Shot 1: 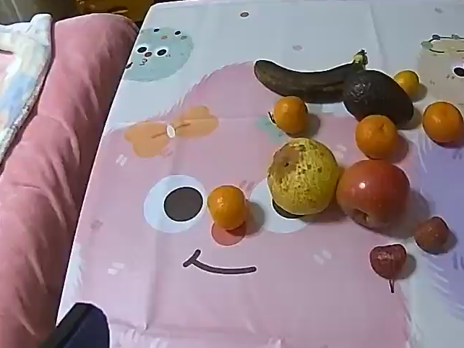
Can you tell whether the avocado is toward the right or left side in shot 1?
Right.
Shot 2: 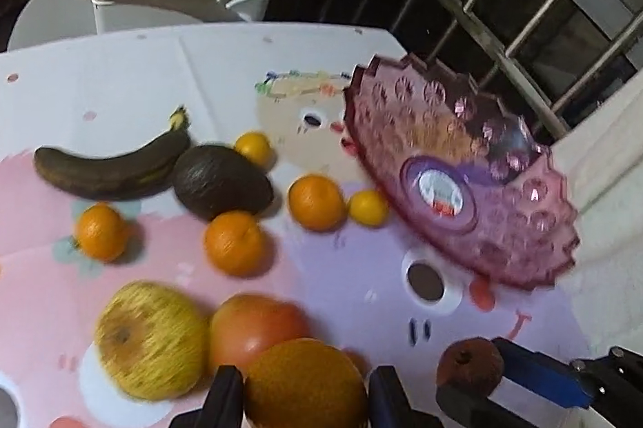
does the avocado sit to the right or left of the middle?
Left.
